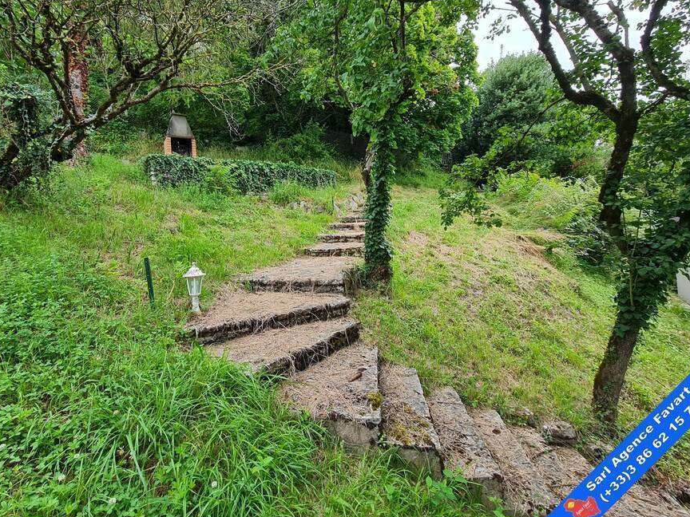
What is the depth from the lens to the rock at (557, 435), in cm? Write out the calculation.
Opposite edges: (541, 433), (576, 433)
Real size across the line of sight: about 31.5 cm
Size in pixels = 576 - 541 = 35 px
Focal length: about 310 px
Distance = focal length * real size / size in pixels = 310 * 31.5 / 35 = 279.0 cm
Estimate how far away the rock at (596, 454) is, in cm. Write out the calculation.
Opposite edges: (582, 448), (614, 448)
Real size across the line of sight: about 27.9 cm
Size in pixels = 614 - 582 = 32 px
Distance = focal length * real size / size in pixels = 310 * 27.9 / 32 = 270.3 cm
